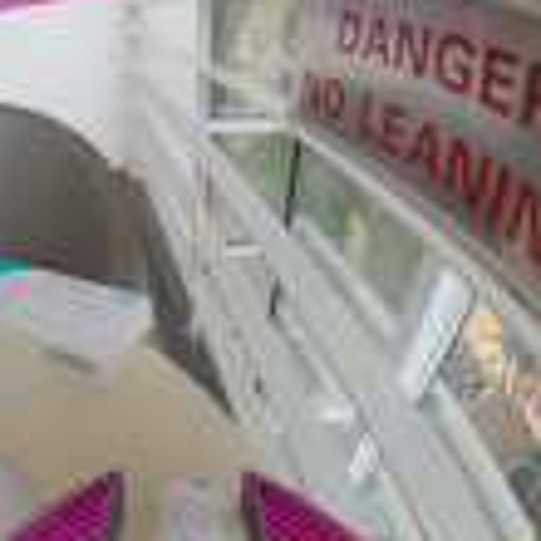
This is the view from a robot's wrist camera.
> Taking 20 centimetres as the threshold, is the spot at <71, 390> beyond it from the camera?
Yes.
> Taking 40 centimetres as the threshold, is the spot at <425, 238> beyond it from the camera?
No.
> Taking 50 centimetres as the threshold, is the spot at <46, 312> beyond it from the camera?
No.
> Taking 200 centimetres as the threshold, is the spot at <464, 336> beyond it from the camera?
No.
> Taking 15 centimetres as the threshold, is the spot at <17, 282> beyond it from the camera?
Yes.
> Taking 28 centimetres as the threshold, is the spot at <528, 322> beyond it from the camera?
No.
